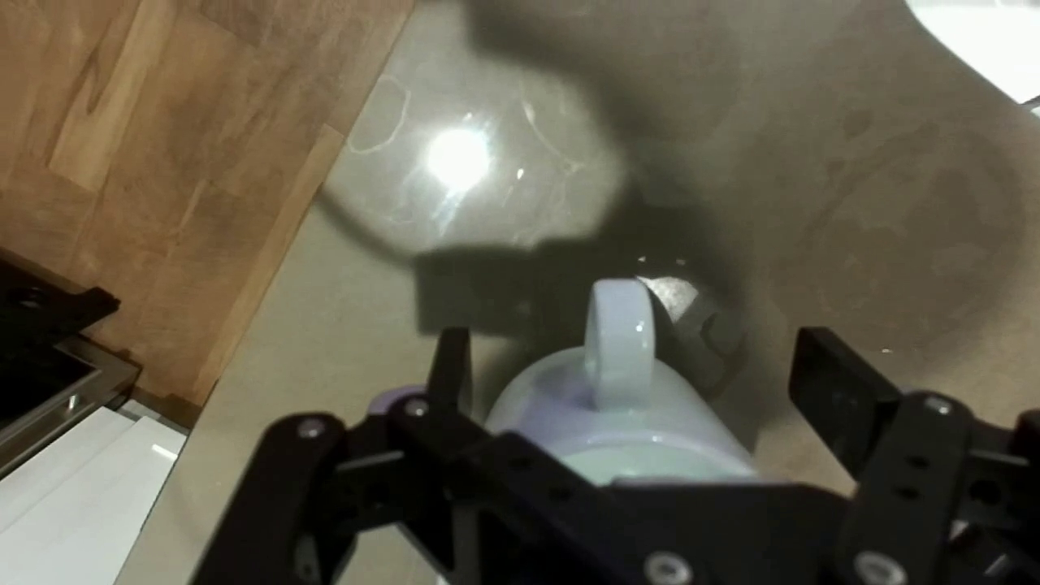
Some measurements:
Query: In the real world, how wide is the strong glare (cm)?
Result: 2.0 cm
Query: what depth is the strong glare at
I need it in cm.
Result: 18.1 cm
Query: which is deeper the white cup or the counter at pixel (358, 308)
Result: The counter
